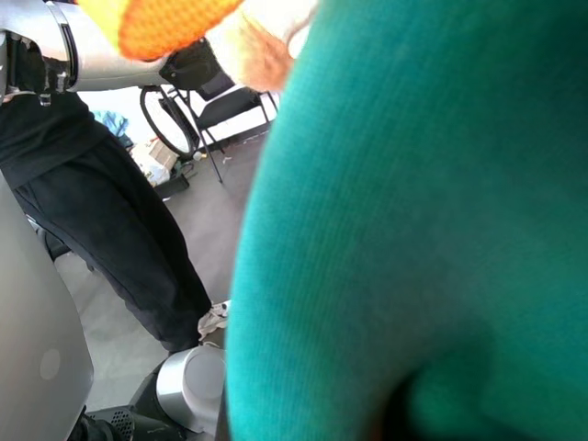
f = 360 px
<question>Compute the depth of the spot at <49, 62> in camera coordinates. [m] A rough figure will do.</question>
<answer>0.28 m or so.</answer>
<question>Looking at this photo, what's the depth of the spot at <315, 247>? [m] A rough figure will do.</question>
<answer>I'd estimate 0.05 m.</answer>
<question>How long would a straight line from the spot at <315, 247> to the spot at <49, 62> be? [m] A rough figure will do.</question>
<answer>My estimate is 0.32 m.</answer>
<question>In terms of distance from the camera, does the spot at <166, 268> exceed the spot at <364, 218>?</question>
<answer>yes</answer>
<question>how far between the spot at <187, 361> and the spot at <183, 368>
[m] A rough figure will do.</question>
<answer>roughly 0.01 m</answer>
<question>Report the depth value at the spot at <334, 213>. [m] A rough figure will do.</question>
<answer>About 0.05 m.</answer>
<question>Estimate the distance between the camera and the spot at <183, 368>. [m] A rough figure will do.</question>
<answer>Close to 0.37 m.</answer>
